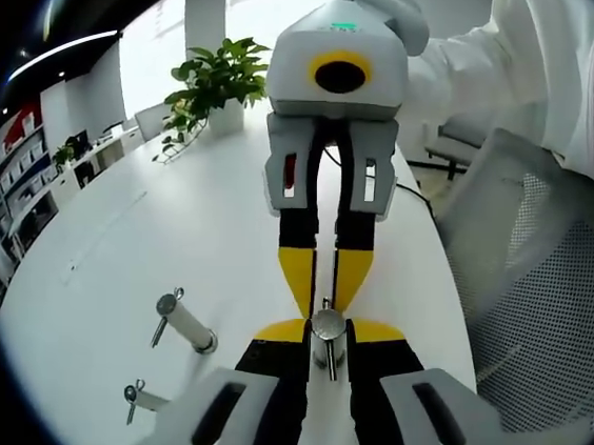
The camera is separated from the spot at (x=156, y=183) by 461 mm.
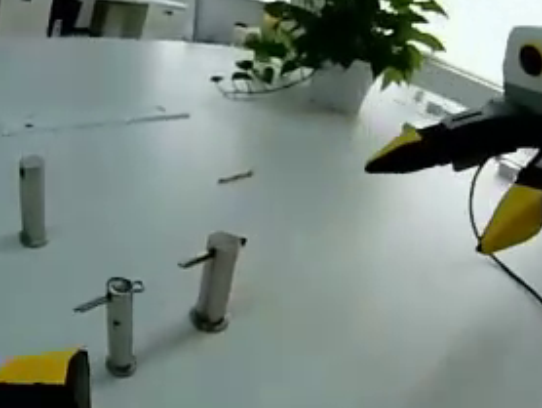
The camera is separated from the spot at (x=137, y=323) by 247 mm.
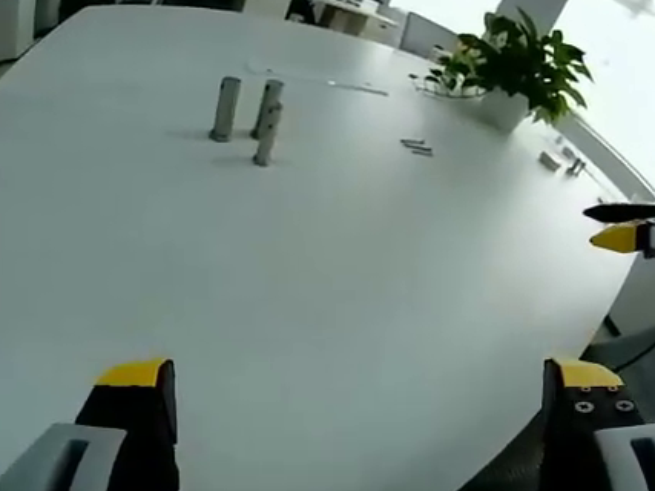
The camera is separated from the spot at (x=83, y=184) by 210 mm.
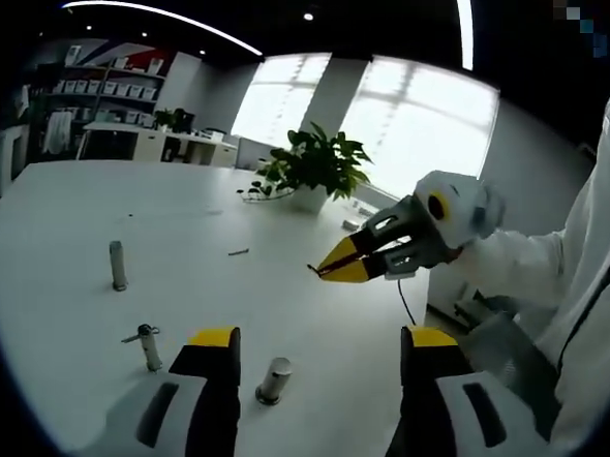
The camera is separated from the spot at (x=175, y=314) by 222 mm.
